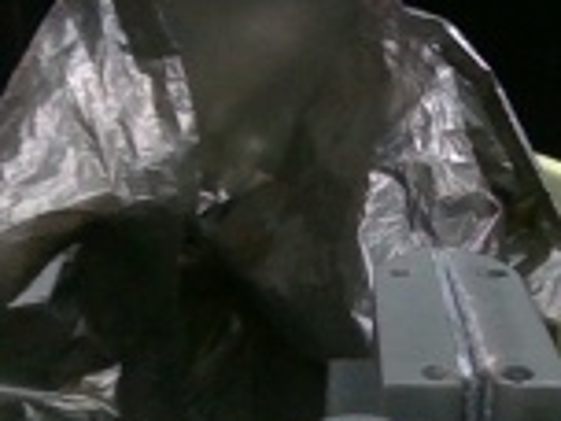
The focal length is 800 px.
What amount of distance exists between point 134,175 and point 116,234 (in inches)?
0.46

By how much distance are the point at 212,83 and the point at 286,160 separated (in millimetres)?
21

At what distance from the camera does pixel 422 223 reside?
0.158 metres

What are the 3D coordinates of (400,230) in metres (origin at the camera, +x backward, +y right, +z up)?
(-0.156, 0.024, -0.004)

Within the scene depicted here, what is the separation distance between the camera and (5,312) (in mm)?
134

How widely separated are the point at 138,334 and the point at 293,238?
0.111 ft

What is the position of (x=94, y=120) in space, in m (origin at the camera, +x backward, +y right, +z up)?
(-0.152, -0.033, 0.016)

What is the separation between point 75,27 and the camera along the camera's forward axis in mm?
165

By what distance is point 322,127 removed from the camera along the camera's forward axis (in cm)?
16.4

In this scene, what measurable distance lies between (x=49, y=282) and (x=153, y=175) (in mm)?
27

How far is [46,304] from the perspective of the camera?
0.138m

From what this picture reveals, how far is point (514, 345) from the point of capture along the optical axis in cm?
8.5

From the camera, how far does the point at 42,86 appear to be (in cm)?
15.4

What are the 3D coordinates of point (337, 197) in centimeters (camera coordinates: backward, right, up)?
(-15.8, 1.2, 0.2)

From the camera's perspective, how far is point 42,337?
0.138 m

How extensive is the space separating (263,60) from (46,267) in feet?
0.201

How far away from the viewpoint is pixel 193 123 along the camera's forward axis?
6.30 inches

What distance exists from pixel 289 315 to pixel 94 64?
6.1 cm
